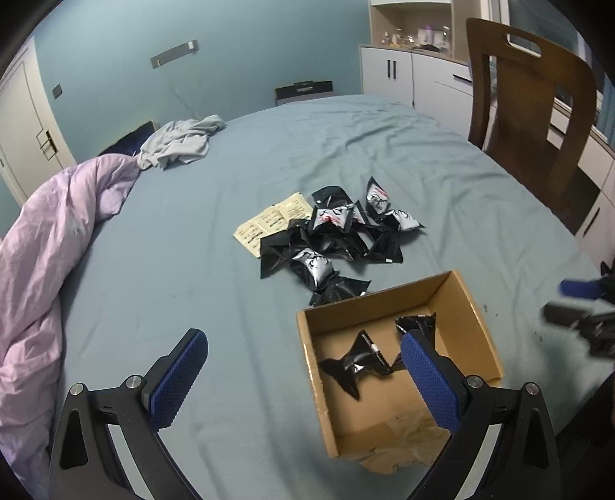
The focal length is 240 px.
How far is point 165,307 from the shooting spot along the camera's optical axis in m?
0.308

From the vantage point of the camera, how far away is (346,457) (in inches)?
5.24

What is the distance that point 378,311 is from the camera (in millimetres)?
249

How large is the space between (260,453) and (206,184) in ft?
1.718

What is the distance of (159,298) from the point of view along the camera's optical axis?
1.047ft

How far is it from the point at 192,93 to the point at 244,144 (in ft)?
3.865

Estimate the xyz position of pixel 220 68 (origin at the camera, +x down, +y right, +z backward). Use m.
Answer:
(-1.312, -0.573, -1.131)

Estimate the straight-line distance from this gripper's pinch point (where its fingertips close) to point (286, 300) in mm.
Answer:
171

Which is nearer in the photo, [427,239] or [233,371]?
[233,371]

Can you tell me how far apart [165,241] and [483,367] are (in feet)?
1.704

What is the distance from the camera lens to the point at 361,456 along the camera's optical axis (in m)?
0.137

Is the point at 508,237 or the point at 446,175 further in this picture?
the point at 446,175

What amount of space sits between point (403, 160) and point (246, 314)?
454mm

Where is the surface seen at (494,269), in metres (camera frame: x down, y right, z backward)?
(0.012, 0.298, -0.285)

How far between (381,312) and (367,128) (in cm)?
55.7

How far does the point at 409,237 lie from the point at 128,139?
1770 mm

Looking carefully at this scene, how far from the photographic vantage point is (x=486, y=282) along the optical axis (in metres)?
0.277

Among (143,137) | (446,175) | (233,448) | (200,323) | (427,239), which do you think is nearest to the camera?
(233,448)

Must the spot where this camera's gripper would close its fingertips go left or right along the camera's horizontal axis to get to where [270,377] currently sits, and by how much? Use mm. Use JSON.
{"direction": "left", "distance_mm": 38}

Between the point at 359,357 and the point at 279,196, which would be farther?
the point at 279,196

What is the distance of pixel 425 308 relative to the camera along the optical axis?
0.270 metres

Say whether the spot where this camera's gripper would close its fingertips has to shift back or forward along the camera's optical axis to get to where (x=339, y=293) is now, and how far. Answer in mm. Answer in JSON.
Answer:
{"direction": "forward", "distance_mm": 136}

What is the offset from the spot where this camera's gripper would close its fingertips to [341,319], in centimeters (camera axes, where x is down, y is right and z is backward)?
(2.4, 3.8, -11.0)

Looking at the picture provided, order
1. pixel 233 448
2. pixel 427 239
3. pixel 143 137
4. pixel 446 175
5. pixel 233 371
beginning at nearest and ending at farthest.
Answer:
1. pixel 233 448
2. pixel 233 371
3. pixel 427 239
4. pixel 446 175
5. pixel 143 137

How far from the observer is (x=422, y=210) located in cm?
37.0

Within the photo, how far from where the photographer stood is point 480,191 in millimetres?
390

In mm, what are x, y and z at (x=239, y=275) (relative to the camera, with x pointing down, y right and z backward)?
(19, -93, -330)
